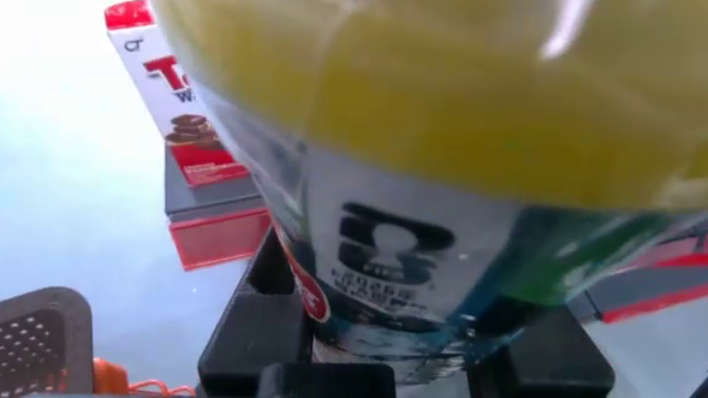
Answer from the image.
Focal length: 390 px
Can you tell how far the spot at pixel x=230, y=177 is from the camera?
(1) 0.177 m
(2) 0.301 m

2

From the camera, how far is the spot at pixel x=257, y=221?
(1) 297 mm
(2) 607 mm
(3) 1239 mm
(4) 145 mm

1

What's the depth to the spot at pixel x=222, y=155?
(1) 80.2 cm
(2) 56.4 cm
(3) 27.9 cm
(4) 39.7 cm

3

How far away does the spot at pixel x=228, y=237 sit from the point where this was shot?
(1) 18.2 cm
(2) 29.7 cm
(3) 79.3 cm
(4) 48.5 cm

2

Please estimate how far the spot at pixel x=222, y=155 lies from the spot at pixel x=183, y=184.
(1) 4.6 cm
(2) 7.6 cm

1

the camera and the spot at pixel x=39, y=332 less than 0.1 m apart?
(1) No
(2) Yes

1

